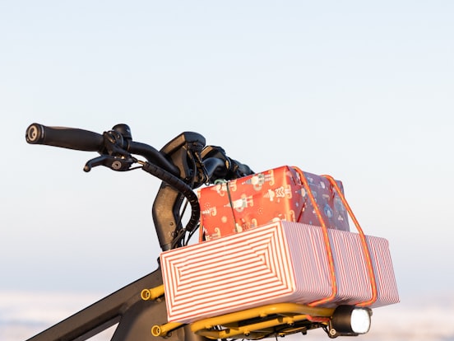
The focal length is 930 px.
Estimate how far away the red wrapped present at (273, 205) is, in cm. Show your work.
Edge pixels: (200, 208), (340, 198)
Actual size ~ 33.9 cm
Size in pixels = sqrt((340 - 200)**2 + (208 - 198)**2) = 140 px
Distance = focal length * actual size / size in pixels = 930 * 33.9 / 140 = 225.2 cm
